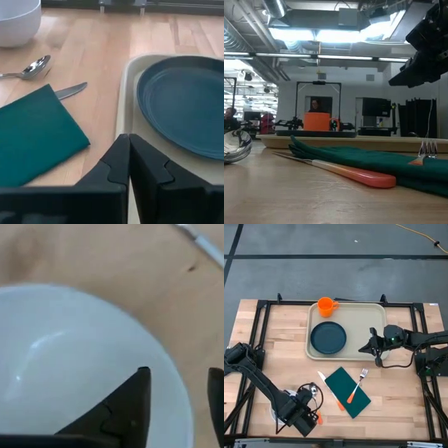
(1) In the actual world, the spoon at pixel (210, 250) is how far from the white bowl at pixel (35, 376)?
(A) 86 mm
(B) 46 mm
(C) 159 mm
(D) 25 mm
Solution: (C)
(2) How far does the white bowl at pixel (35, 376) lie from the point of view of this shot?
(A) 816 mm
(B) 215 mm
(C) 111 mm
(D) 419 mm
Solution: (B)
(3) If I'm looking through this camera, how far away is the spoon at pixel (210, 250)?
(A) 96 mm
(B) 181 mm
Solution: (B)
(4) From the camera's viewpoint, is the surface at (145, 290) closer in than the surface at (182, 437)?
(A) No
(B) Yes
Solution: (A)
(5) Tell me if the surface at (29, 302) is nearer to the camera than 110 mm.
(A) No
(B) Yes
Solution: (A)
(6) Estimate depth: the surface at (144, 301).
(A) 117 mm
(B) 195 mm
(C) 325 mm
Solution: (B)
